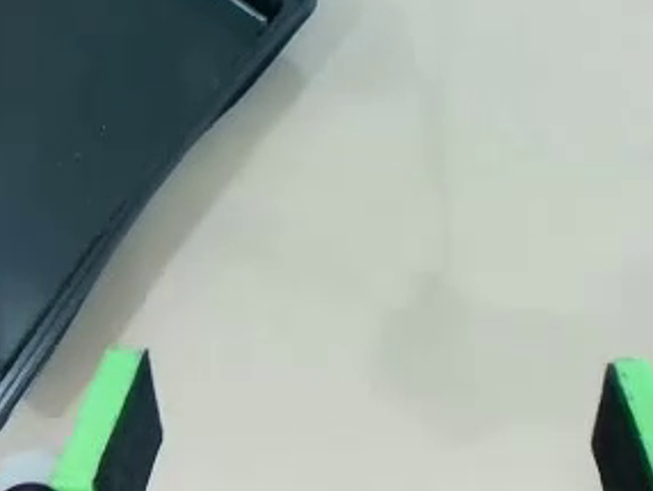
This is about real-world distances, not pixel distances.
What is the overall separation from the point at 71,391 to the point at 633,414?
21.6 cm

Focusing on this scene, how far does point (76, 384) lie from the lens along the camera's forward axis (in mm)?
281

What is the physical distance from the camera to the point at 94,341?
28.2cm

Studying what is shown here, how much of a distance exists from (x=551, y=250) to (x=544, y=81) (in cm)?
6.4

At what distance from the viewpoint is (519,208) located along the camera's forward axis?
29.5 centimetres

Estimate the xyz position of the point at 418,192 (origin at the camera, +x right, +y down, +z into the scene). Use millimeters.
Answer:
(33, -19, 292)

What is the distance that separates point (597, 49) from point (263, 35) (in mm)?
132

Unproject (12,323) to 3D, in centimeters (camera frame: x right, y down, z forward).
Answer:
(-11.2, 3.0, 27.8)

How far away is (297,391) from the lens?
0.942ft

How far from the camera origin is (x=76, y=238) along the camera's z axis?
0.924 feet

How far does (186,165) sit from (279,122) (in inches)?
1.45

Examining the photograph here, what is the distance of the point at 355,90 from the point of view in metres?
0.291

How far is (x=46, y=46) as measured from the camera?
283mm

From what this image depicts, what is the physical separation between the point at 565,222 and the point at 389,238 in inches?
2.63

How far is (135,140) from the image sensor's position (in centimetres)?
28.4

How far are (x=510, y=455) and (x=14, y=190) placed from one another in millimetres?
204

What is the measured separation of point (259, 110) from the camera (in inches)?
11.37

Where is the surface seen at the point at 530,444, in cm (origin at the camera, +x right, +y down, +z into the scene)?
(7.5, 7.5, 29.2)
